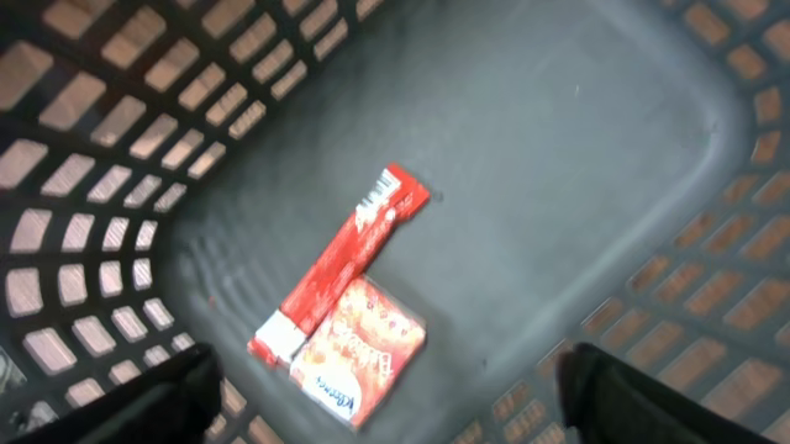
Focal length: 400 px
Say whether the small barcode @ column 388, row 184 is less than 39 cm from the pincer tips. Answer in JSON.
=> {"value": true}
